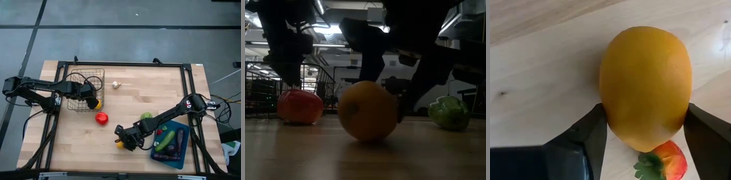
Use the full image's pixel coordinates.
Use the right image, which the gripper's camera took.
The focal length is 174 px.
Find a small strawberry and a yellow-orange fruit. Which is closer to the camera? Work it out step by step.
Small strawberry: at (666, 160), depth ≈ 12.3 cm
Yellow-orange fruit: at (646, 84), depth ≈ 8.3 cm
Comparison: 8.3 < 12.3
Closer: yellow-orange fruit
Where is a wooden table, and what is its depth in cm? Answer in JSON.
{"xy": [520, 80], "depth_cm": 11.8}
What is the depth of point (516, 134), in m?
0.118
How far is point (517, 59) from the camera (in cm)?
11.7
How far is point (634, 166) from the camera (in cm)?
14.2
